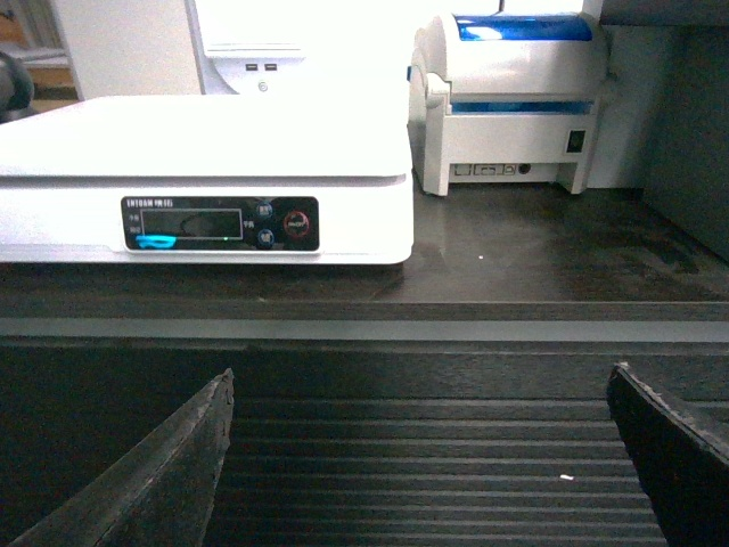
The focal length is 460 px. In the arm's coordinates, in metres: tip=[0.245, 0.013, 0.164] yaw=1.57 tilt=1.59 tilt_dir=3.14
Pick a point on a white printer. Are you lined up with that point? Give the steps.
White printer: pixel (513, 103)
Going straight down, the gripper lands: below the image
Offset right in the image ~ 0.122 m
Offset up in the image ~ 0.400 m
Image right, in the arm's axes = (cos(yaw), sin(yaw)) = (cos(1.57), sin(1.57)) = (0.001, 1.000)
Image up, in the arm's axes = (-sin(yaw), cos(yaw)) = (-1.000, 0.001)
Move = offset right * image right + offset up * image up = 0.122 * (0.001, 1.000) + 0.400 * (-1.000, 0.001) = (-0.400, 0.122) m
Goal = tip + move = (0.245, 0.013) + (-0.400, 0.122) = (-0.155, 0.135) m
Length of the move = sqrt((-0.400)**2 + 0.122**2) = 0.418 m
Lined up (within 0.02 m)? 0.418 >= 0.02, so no
